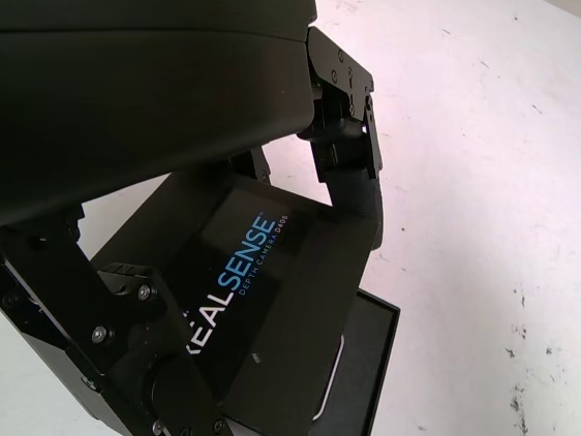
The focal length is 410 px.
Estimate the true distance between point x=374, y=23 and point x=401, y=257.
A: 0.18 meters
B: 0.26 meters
B: 0.26 meters
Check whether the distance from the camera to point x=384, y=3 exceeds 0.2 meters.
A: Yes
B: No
A: Yes
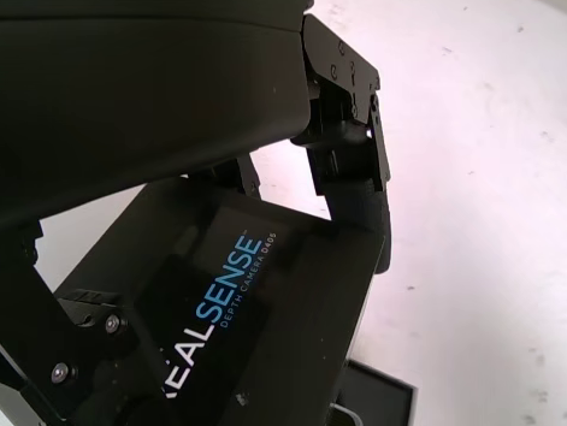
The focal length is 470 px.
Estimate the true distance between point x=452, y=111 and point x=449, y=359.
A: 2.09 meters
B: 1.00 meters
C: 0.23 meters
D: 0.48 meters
C: 0.23 meters
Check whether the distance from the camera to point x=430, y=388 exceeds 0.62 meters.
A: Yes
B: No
B: No
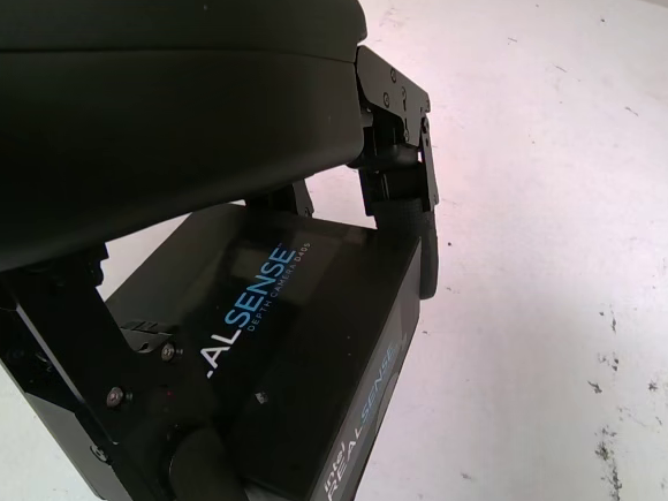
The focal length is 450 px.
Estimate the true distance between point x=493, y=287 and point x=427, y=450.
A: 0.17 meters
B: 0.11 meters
B: 0.11 meters
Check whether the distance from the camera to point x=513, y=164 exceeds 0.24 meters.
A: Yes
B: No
A: Yes
